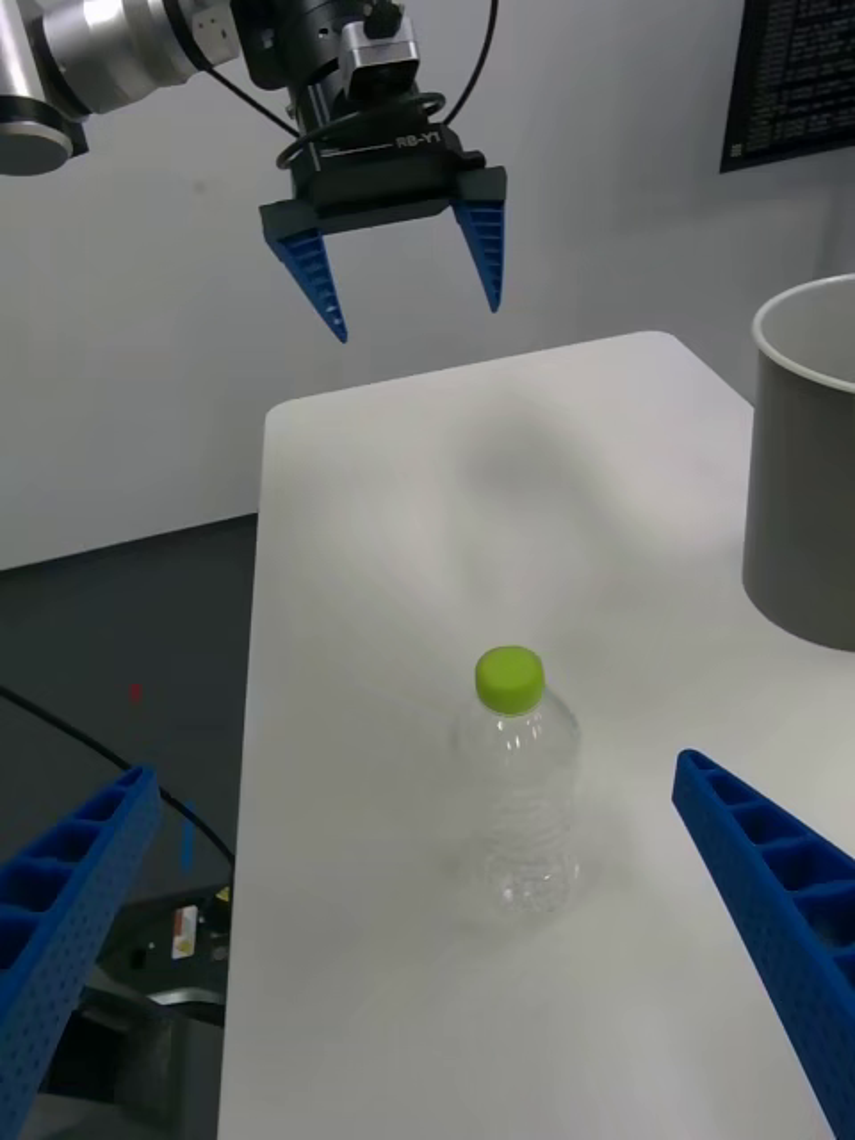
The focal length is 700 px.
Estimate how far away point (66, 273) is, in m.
1.575
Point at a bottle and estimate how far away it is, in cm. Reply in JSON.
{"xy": [521, 754], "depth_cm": 31.8}
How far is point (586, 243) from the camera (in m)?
1.773
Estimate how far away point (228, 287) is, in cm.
166.8
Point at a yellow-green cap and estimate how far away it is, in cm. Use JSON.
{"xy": [506, 679], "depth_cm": 30.9}
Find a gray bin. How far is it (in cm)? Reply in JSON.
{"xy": [800, 531], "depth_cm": 50.3}
